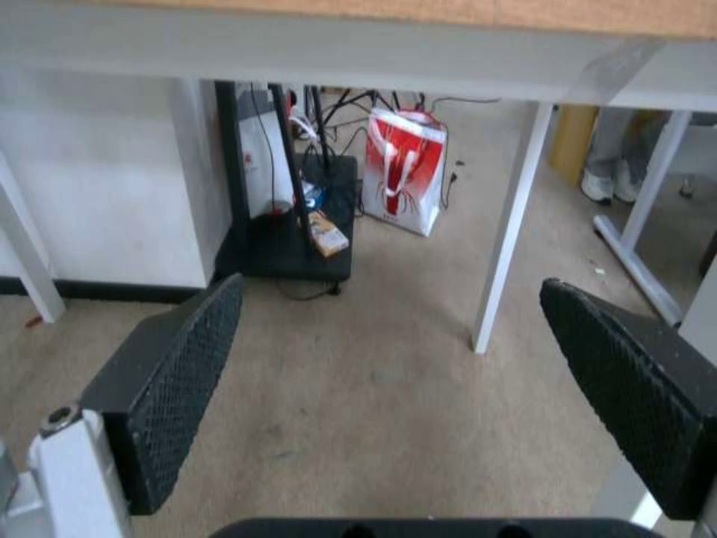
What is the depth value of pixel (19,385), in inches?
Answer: 34.9
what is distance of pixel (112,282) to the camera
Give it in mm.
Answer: 1062
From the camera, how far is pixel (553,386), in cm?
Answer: 94.1
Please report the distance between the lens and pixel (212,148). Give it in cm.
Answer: 106.3
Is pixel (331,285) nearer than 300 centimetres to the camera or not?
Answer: yes
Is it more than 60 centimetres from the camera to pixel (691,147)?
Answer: yes
